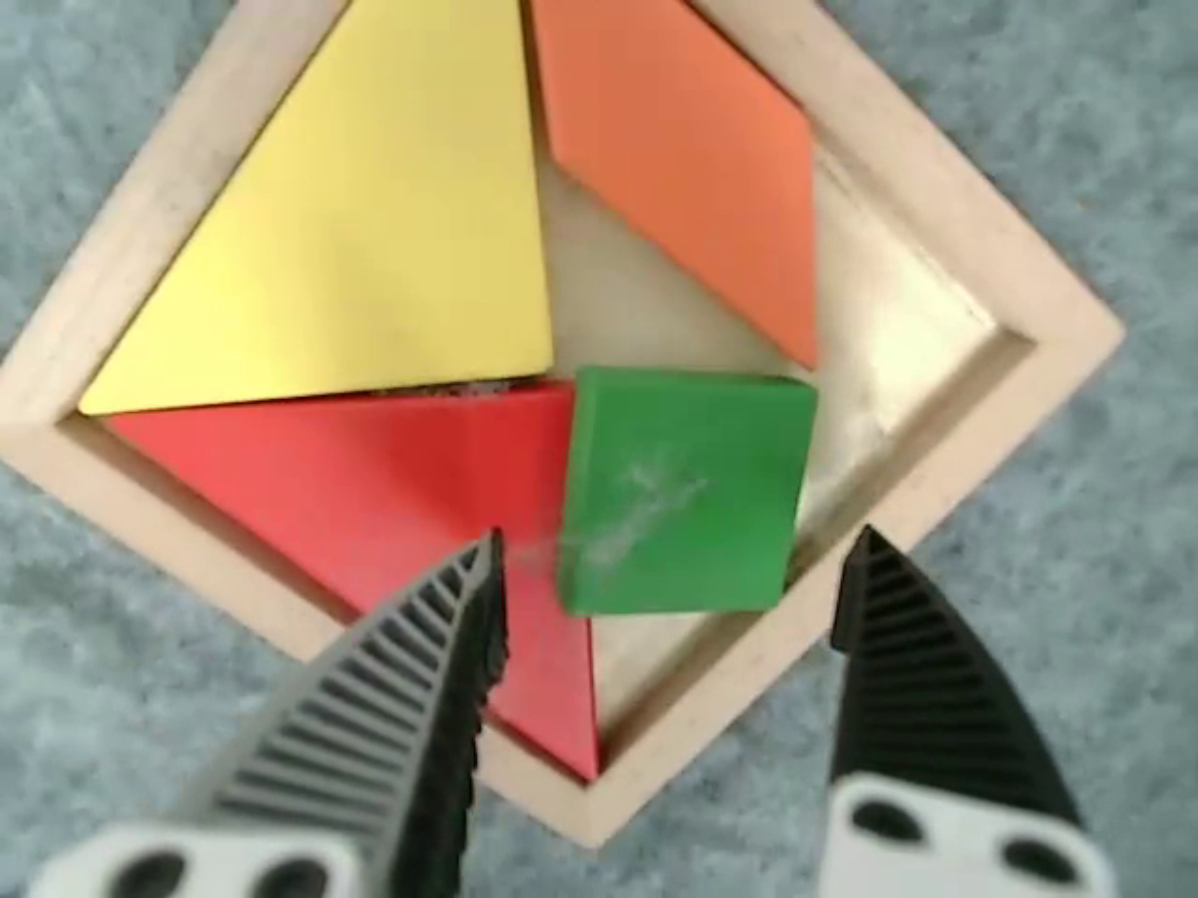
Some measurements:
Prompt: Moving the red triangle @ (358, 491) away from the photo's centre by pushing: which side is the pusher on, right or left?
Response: Right

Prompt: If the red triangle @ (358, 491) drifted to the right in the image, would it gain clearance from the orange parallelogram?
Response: No

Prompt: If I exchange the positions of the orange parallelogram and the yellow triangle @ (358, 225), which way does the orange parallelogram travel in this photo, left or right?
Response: Left

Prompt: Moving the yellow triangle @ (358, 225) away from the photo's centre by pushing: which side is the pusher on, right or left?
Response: Right

